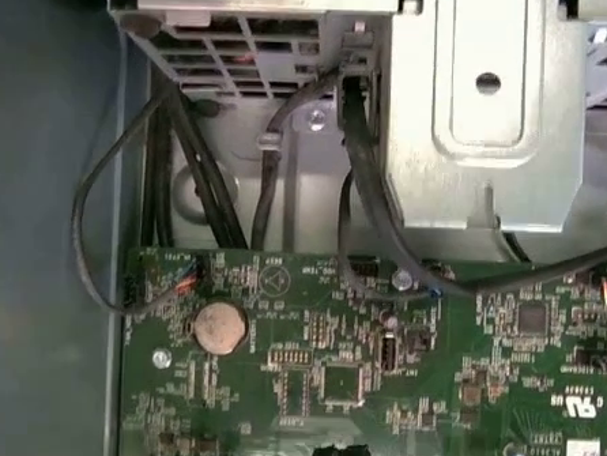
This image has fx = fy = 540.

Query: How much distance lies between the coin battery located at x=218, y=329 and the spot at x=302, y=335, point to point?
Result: 0.033 m
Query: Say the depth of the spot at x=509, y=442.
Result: 0.209 m
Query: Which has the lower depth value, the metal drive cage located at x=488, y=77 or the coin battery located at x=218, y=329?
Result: the metal drive cage
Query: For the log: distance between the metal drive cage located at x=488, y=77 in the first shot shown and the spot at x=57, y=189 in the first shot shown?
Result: 0.128 m
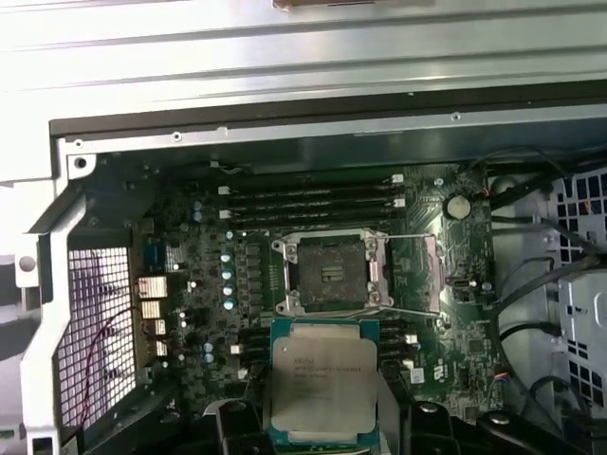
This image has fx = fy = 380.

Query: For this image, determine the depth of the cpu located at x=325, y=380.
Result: 0.152 m
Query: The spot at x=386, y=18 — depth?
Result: 0.354 m
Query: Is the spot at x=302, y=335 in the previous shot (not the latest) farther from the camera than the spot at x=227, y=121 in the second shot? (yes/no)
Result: yes
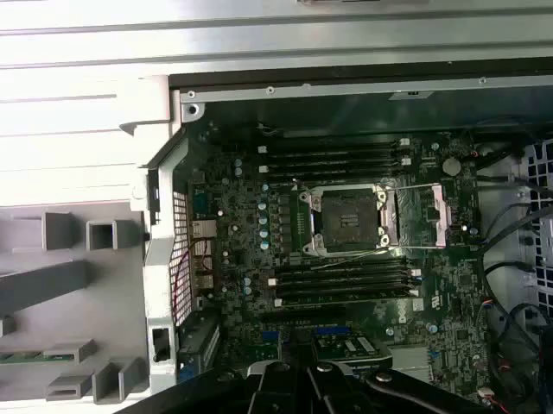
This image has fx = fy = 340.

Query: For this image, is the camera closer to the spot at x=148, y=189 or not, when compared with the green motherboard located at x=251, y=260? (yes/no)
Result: yes
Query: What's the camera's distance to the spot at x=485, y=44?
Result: 0.392 m
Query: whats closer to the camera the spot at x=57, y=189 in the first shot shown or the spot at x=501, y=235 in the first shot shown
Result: the spot at x=57, y=189 in the first shot shown
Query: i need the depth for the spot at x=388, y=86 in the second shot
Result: 0.352 m
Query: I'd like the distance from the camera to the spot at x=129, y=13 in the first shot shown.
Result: 0.144 m
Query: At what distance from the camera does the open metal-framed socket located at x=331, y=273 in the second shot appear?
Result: 0.329 m
